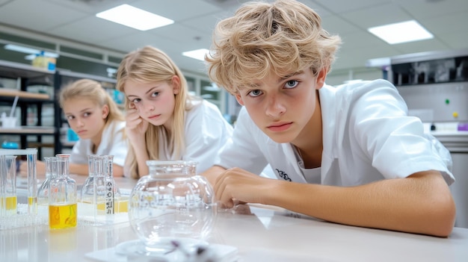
would the small glass vial at <62, 197> be more than 10cm across
Write 1 for yes and 0 for no. 0
Not the length, the width: how wide is the test tube at <32, 181>? Use cm. Just the number. 1.5
gripper aperture needed for the glass flask at <171, 207>? Use cm. Just the number. 11.9
I want to know how far the glass flask at <171, 207> is from the white lab coat at <346, 140>. Use cm. Just the number. 52.5
How long is the test tube at <32, 181>, measured along its longest visible side? Use cm. Just the number. 11.0
How far back from the lens is the glass flask at <171, 207>? Use cm. Just the number. 62.8
